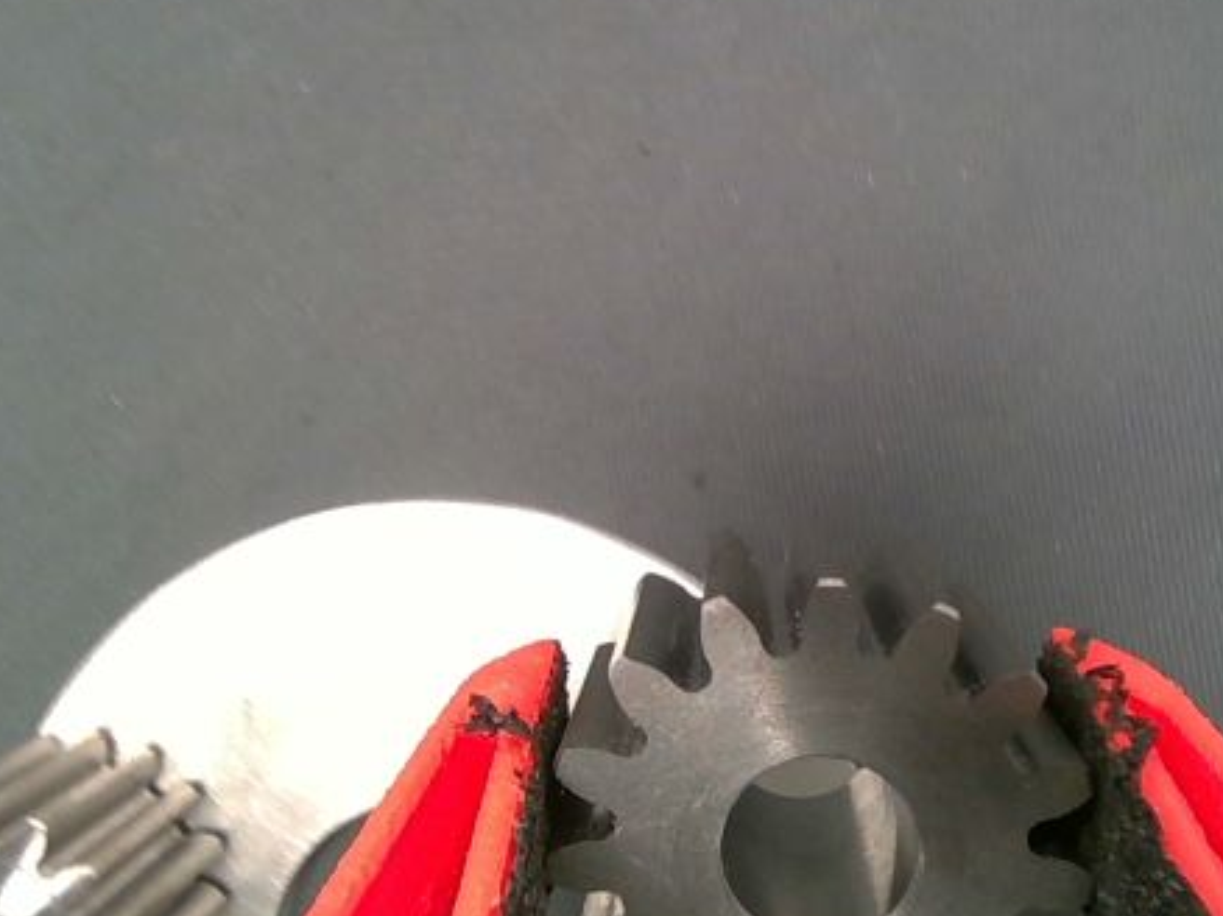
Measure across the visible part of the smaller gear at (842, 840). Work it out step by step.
True size ≈ 4.0 cm
Edge pixels: (560, 758), (1073, 907)
Size in the image = sqrt((1073 - 560)^2 + (907 - 758)^2) = 534 px
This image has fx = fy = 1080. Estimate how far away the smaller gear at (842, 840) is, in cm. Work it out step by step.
Depth = focal length * true size / size in the image = 1080 * 4.0 / 534 = 8.1 cm
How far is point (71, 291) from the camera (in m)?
0.16
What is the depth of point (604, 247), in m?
0.16
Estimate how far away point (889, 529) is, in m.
0.16
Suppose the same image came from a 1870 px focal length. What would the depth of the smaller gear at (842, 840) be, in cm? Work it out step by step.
Depth = focal length * true size / size in the image = 1870 * 4.0 / 534 = 14.0 cm
